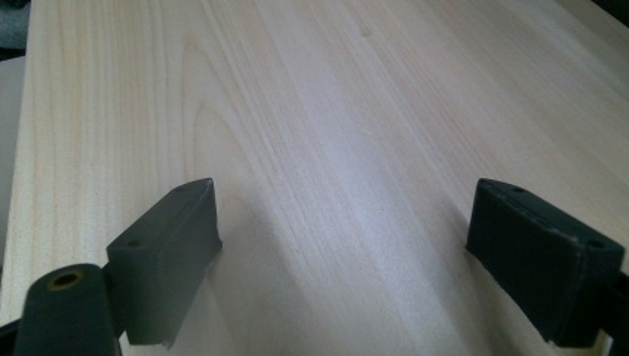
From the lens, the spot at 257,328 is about 91 millimeters away.
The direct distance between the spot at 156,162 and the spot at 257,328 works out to 69 millimeters.
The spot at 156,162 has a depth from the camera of 118 millimeters.
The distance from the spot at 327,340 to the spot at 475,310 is 43 millimeters.
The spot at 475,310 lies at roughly 92 millimeters from the camera.
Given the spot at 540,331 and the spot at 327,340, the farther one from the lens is the spot at 327,340.
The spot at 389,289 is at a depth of 95 millimeters.
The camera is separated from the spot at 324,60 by 143 millimeters.
